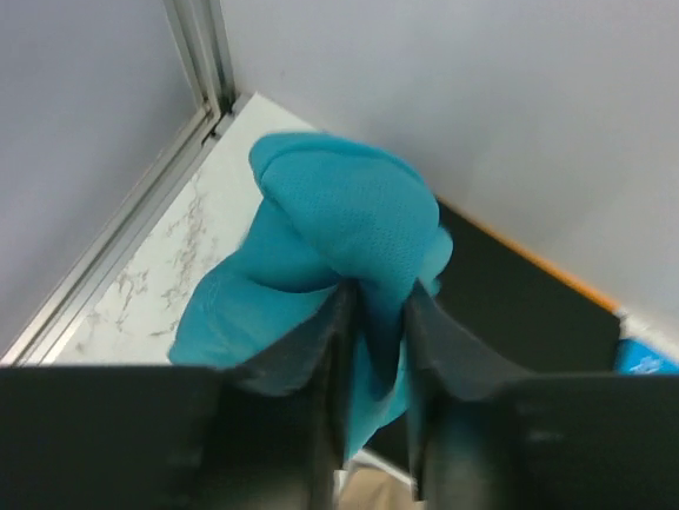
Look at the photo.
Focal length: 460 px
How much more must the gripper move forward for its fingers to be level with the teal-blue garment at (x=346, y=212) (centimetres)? 1.1 cm
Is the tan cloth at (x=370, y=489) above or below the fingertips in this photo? below
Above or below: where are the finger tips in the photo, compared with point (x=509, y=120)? below
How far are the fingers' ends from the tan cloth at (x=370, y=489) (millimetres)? 315 mm
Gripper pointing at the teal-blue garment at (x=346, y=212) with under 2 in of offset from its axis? yes
